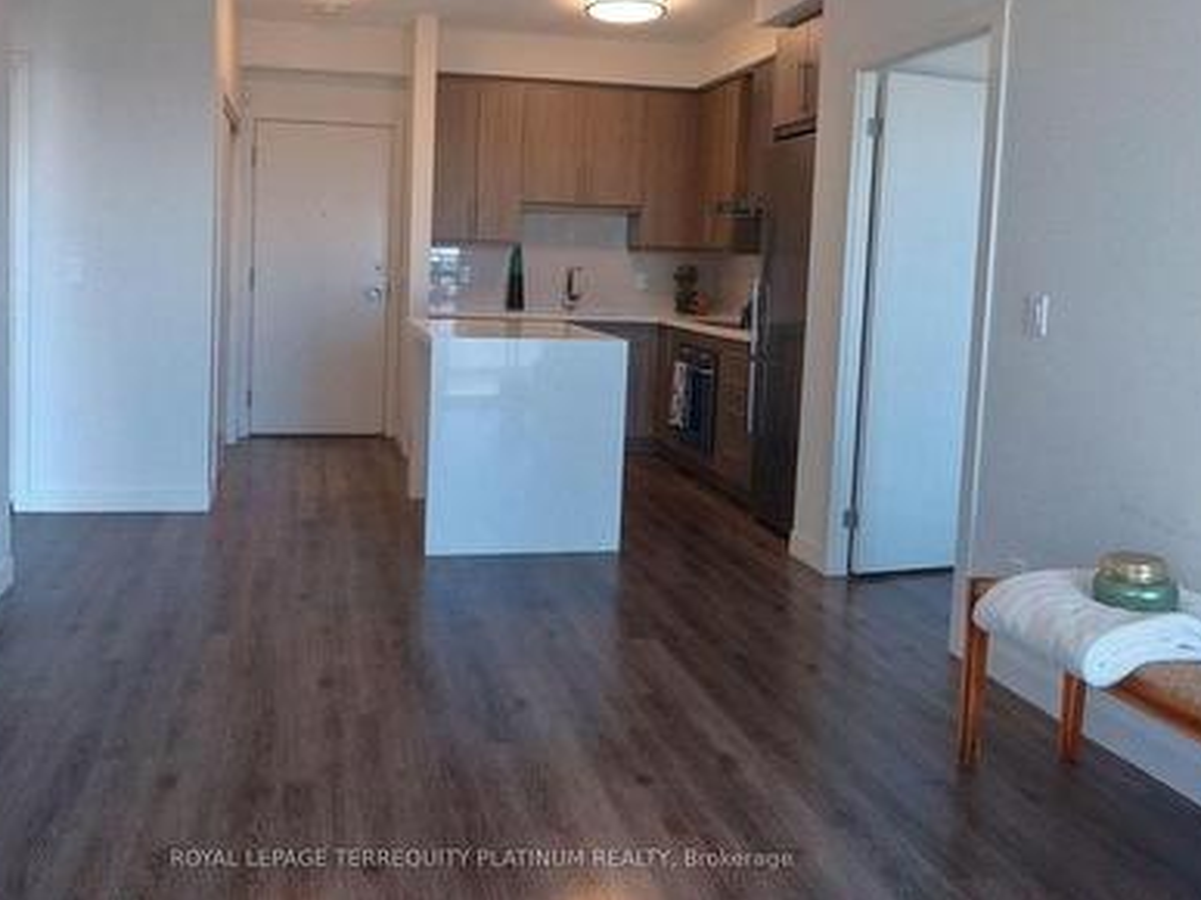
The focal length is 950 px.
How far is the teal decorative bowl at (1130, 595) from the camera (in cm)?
194.8
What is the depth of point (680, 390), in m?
5.289
